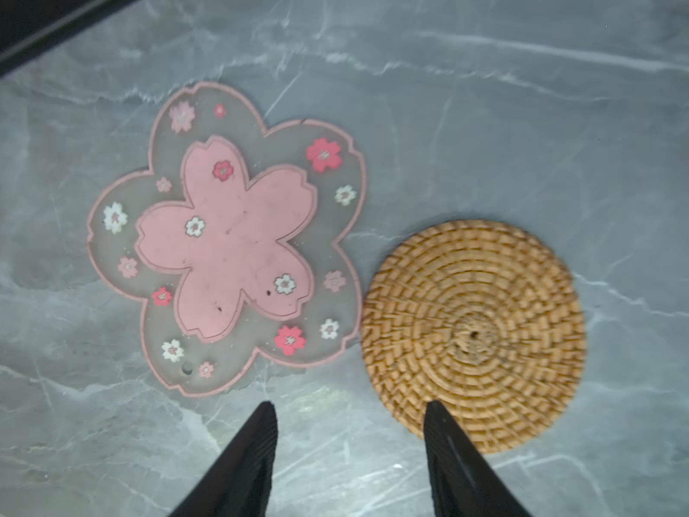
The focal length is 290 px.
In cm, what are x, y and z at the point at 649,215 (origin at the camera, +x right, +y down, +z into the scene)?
(15.1, -2.0, 14.0)

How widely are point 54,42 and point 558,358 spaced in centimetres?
31.3

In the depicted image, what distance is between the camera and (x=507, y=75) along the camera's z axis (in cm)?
14.5

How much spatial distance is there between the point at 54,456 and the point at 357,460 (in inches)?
6.57

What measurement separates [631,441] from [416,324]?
0.386 feet

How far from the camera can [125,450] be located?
16.2cm

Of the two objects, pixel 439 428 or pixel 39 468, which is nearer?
pixel 439 428

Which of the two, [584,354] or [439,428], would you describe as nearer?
[439,428]

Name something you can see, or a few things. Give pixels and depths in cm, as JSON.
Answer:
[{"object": "rattan coaster", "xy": [475, 331], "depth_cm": 14.4}]

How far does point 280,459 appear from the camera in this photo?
15.5 cm

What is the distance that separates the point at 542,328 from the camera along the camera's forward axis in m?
0.140

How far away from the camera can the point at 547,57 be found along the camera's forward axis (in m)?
0.144

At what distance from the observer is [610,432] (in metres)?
0.142

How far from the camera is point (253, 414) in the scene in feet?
0.288

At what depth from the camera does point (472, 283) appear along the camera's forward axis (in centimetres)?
14.3

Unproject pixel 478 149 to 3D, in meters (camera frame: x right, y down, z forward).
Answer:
(0.069, -0.052, 0.147)

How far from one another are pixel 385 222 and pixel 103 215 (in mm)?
155

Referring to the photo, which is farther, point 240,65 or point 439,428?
point 240,65
